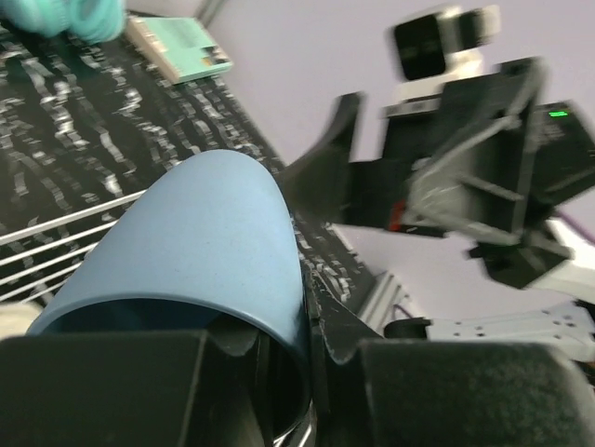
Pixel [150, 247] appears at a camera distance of 3.6 in.
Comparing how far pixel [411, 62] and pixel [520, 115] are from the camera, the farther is pixel [411, 62].
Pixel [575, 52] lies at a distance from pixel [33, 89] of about 31.5 in.
